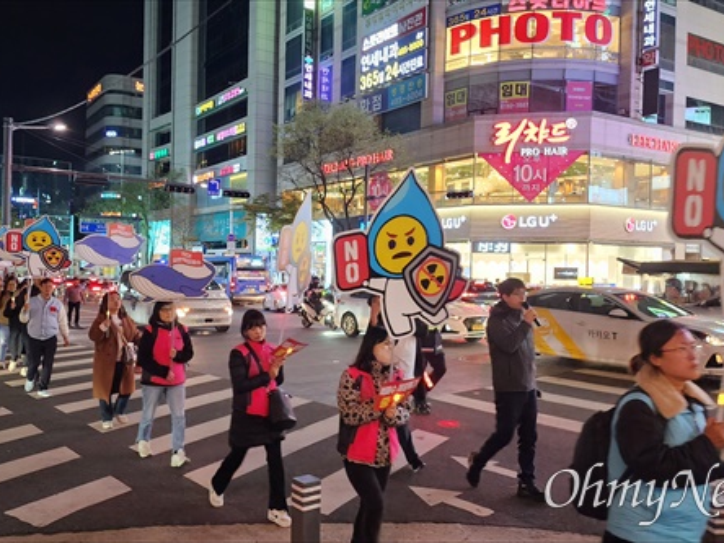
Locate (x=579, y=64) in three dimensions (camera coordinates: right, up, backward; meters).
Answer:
(11.23, 10.71, -32.23)

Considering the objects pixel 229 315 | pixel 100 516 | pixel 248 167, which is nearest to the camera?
pixel 100 516

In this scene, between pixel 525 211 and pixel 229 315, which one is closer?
pixel 229 315

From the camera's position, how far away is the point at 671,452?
2514 mm

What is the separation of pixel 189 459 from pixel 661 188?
1323 inches

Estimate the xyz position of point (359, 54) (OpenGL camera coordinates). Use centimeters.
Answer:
(-18, 1427, -4035)

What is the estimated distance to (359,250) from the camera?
5340 mm

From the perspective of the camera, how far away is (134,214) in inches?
2324

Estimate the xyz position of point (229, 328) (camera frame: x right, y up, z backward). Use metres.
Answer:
(-4.27, -1.83, -19.48)

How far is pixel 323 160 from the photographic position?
29757 mm

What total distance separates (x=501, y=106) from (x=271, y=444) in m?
30.9

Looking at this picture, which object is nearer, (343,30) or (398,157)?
(398,157)

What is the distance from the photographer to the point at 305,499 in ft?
11.7

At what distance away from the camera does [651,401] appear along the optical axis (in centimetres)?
258

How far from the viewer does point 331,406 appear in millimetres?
8919

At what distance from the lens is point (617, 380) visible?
1108cm

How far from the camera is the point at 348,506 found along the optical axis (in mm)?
5273

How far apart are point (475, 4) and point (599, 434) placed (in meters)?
34.6

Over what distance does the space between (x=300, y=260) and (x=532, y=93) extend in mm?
28782

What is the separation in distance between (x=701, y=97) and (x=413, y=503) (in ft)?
127

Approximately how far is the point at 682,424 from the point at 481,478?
3.74 m

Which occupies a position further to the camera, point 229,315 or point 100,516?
point 229,315

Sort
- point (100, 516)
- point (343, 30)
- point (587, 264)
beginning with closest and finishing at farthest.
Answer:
point (100, 516) → point (587, 264) → point (343, 30)
